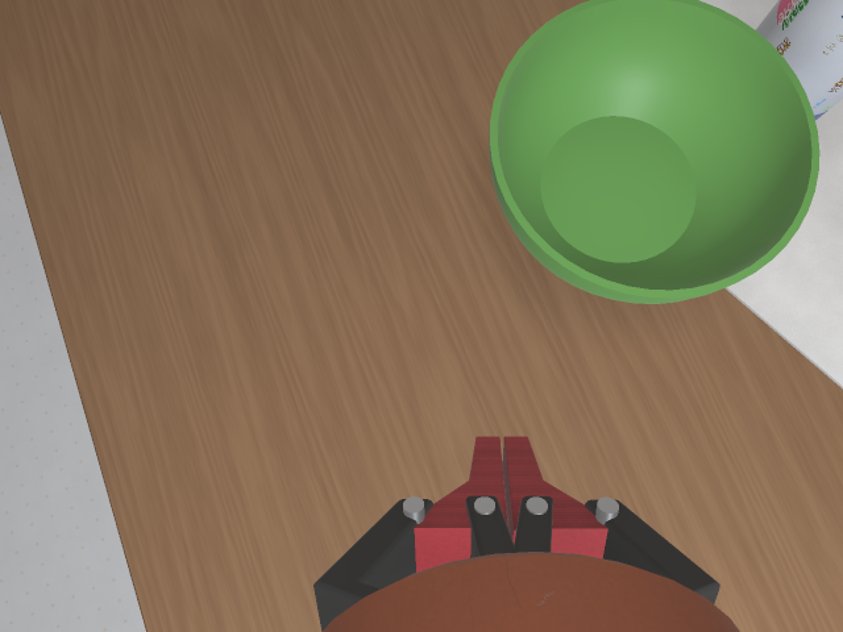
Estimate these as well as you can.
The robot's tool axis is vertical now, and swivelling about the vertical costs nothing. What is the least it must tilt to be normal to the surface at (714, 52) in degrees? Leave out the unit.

79

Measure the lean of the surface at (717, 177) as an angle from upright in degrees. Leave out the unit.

49

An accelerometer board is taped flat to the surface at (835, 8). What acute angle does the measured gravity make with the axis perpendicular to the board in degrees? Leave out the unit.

90

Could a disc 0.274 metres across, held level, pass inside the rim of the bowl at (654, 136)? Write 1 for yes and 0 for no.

0

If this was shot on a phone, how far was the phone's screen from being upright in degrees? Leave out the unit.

79

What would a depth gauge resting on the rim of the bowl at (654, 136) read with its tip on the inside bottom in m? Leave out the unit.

0.057

